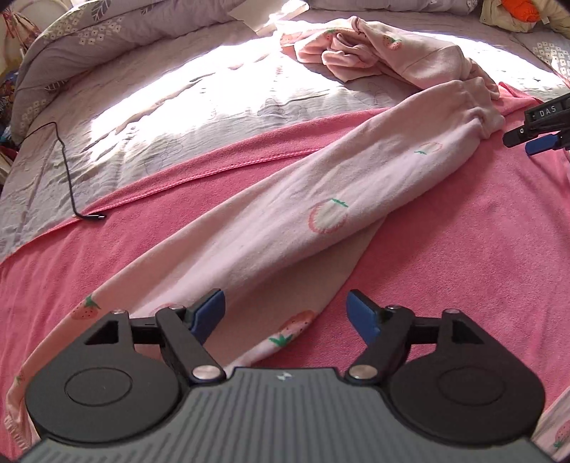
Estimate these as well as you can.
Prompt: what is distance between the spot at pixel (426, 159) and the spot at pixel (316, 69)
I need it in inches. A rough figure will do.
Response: 9 in.

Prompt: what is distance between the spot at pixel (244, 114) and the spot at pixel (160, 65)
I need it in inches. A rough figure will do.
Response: 12 in.

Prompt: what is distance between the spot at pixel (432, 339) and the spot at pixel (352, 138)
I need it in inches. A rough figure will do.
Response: 8 in.

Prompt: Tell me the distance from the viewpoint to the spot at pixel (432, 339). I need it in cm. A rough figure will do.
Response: 8 cm.

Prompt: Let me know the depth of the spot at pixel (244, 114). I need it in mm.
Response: 310 mm.

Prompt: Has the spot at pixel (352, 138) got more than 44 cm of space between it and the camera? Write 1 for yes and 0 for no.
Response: 0

